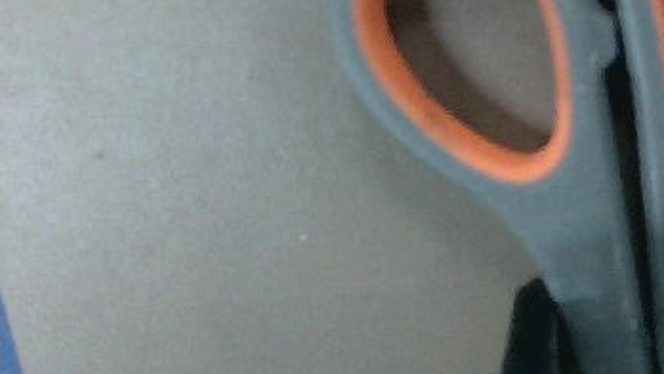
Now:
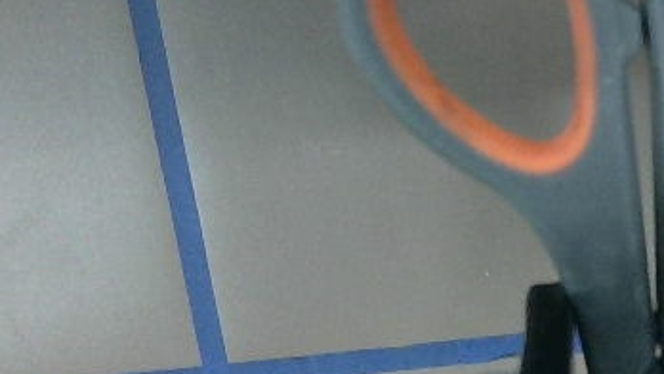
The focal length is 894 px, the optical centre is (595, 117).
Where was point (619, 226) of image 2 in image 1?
moved
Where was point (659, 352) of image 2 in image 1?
moved
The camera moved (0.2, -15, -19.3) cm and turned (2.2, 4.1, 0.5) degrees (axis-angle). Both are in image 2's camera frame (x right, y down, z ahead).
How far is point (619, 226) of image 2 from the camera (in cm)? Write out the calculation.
Match in image 1: it moved, so can't triangulate
Estimated depth ≈ 13.8 cm
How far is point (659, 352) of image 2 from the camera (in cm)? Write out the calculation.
Match in image 1: it moved, so can't triangulate
Estimated depth ≈ 14.8 cm
